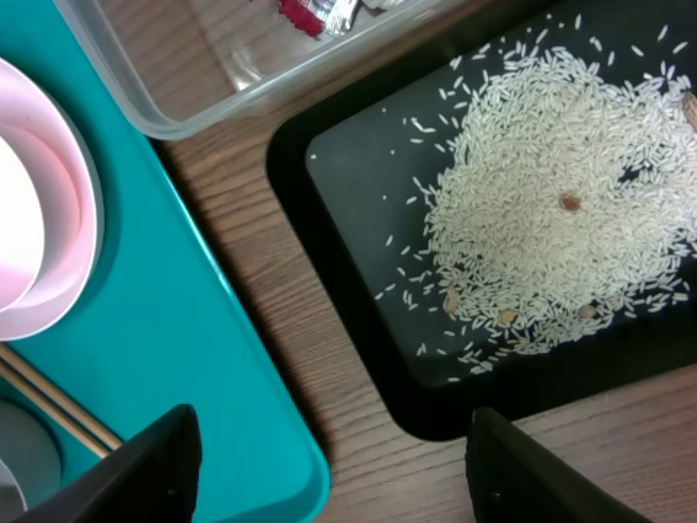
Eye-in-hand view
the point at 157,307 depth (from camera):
31 centimetres.
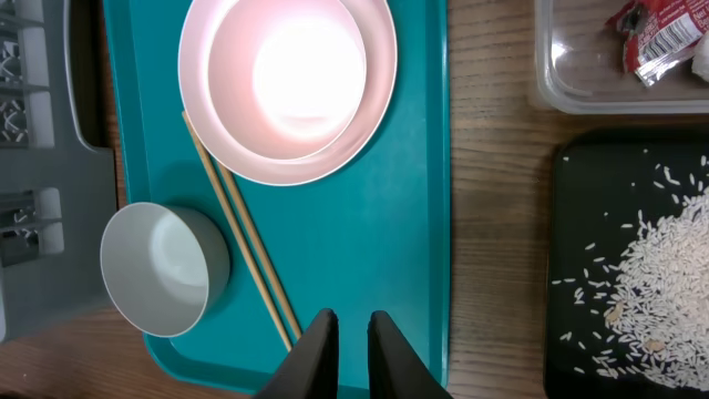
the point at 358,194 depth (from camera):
30 centimetres.
